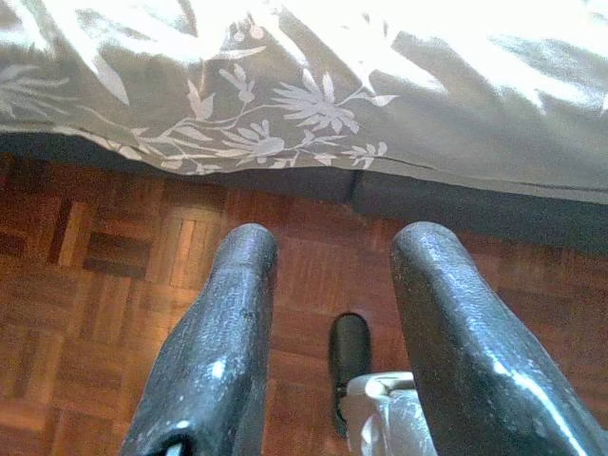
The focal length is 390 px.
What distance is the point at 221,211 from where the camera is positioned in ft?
2.486

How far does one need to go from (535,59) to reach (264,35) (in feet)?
0.688

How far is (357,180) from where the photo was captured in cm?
49.6

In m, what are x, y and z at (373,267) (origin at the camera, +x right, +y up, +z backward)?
(0.128, -0.073, -0.713)

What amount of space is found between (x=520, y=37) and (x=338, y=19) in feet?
0.449

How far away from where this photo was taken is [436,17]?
287 mm

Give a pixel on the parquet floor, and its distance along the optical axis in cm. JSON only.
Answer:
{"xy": [95, 275], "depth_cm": 75.9}

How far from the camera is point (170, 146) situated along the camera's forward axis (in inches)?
17.30

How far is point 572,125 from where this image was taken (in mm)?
302

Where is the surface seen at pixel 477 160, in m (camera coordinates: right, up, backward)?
(0.168, 0.067, -0.369)

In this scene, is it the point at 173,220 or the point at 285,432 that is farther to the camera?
the point at 173,220

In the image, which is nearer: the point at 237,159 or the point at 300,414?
the point at 237,159

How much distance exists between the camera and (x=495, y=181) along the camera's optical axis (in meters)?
0.412

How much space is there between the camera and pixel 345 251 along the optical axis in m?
0.722

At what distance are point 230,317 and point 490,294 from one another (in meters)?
0.047

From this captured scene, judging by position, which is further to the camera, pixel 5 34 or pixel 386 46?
pixel 5 34

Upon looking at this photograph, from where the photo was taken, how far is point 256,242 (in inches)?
3.61

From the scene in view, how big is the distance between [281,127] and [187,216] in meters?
0.437
